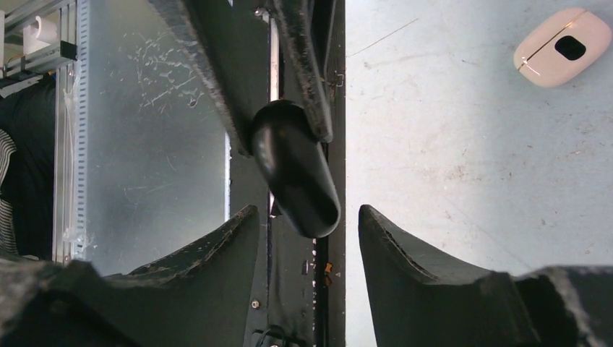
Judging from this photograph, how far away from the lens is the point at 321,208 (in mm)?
120

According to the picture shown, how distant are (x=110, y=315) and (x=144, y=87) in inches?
20.30

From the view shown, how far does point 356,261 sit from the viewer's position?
315mm

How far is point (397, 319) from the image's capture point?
0.270 ft

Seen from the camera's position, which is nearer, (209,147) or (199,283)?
(199,283)

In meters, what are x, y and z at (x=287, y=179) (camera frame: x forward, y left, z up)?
(0.111, 0.008, -0.002)

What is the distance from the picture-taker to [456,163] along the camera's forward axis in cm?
27.3

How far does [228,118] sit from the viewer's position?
108mm

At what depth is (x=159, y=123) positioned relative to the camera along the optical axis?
0.461 meters

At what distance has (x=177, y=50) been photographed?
44.4cm

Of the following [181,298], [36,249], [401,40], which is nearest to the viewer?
[181,298]

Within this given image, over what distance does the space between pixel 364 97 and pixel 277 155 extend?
0.750 feet

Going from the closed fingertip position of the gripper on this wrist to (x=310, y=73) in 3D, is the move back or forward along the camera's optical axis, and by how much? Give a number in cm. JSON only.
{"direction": "back", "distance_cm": 5.3}

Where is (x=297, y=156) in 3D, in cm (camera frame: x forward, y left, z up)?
(10.9, 0.4, 0.6)

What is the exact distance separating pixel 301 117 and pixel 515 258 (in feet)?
0.779

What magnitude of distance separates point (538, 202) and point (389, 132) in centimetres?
13.5

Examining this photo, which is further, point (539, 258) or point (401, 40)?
point (401, 40)

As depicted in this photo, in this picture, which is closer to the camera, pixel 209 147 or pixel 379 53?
pixel 379 53

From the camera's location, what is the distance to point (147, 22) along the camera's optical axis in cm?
48.1

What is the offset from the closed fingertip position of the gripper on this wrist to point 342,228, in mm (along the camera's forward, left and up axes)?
(179, -36, -39)

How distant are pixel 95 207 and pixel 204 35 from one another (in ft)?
1.886

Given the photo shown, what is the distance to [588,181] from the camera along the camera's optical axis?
230 millimetres

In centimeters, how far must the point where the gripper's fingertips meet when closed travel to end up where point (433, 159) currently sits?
17.7

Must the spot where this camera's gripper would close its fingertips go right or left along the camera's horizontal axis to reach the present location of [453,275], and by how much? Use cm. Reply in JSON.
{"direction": "right", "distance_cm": 3.2}

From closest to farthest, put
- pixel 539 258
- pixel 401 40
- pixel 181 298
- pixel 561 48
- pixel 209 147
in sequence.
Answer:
pixel 181 298, pixel 561 48, pixel 539 258, pixel 401 40, pixel 209 147

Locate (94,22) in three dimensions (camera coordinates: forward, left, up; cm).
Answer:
(55.7, 38.9, 27.4)

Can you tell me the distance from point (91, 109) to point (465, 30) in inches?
23.65
